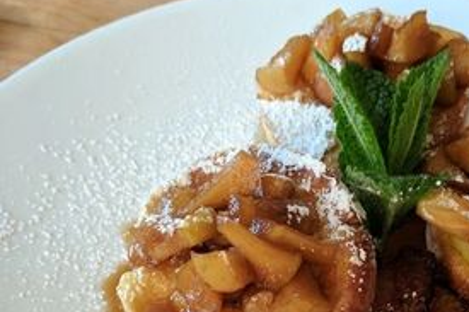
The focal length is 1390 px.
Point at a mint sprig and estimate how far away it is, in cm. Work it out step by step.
Location: (384, 135)
Edge pixels: (381, 72), (386, 236)
Span in pixels = sqrt((386 - 381)**2 + (236 - 72)**2) = 164 px
Actual span ~ 5.3 cm
Depth = focal length * actual span / span in pixels = 1390 * 5.3 / 164 = 44.9 cm
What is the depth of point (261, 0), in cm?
54.2
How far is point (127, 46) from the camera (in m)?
0.525
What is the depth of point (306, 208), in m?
0.435
